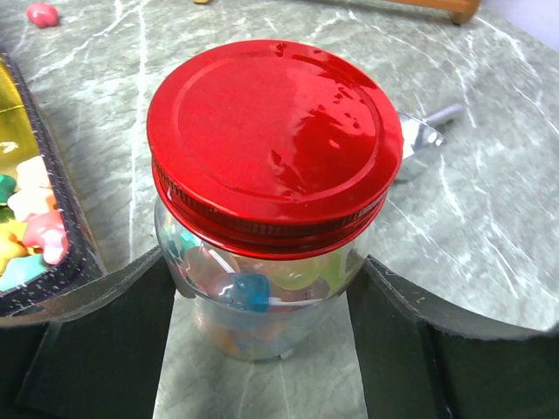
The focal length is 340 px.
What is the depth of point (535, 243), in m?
0.230
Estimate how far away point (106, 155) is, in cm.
23.2
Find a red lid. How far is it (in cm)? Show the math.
Position in the image: (276, 140)
Edge pixels: (151, 149), (402, 149)
Span in pixels = 402 - 151 = 251 px
Real span ≈ 5.7 cm
Distance = focal length × real span / span in pixels = 340 × 5.7 / 251 = 7.7 cm
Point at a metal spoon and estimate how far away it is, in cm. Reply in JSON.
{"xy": [424, 141], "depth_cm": 23.2}
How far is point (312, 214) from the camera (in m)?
0.068
